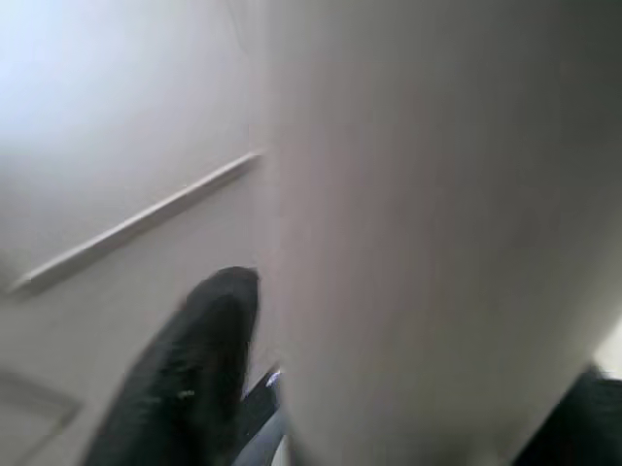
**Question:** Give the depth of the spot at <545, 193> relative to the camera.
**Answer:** About 44mm.

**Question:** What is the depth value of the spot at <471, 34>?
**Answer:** About 47mm.

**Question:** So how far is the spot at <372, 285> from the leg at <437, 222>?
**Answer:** About 15mm.

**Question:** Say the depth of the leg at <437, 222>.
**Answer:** About 49mm.

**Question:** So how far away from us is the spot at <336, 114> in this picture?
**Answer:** About 69mm.

